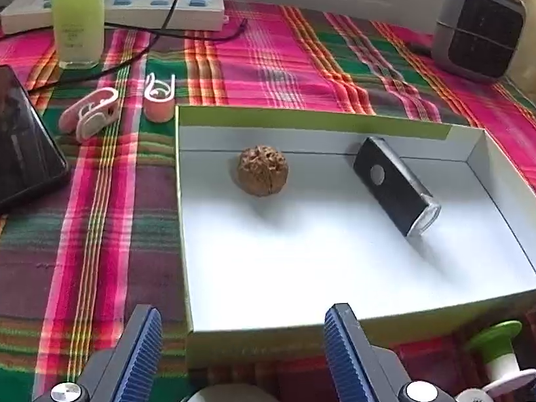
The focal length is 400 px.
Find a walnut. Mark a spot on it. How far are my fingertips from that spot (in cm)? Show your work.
Where the fingertips would meet: pixel (240, 316), depth ≈ 13.1 cm
Walnut: pixel (263, 172), depth ≈ 22.3 cm
Ahead = object depth − fingertip depth = 22.3 − 13.1 = 9.2 cm
Right of the fingertips ≈ 1.3 cm
Down from the fingertips ≈ -5.6 cm
Total distance = √(ahead² + right² + down²) = √(9.2² + 1.3² + (-5.6)²) = 10.8 cm
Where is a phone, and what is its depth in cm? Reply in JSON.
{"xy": [0, 143], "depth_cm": 22.6}
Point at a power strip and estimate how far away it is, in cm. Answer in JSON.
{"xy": [118, 8], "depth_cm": 37.3}
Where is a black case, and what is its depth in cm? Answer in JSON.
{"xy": [396, 185], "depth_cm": 23.1}
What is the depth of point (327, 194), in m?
0.246
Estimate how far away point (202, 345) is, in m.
0.144
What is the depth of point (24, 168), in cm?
21.6
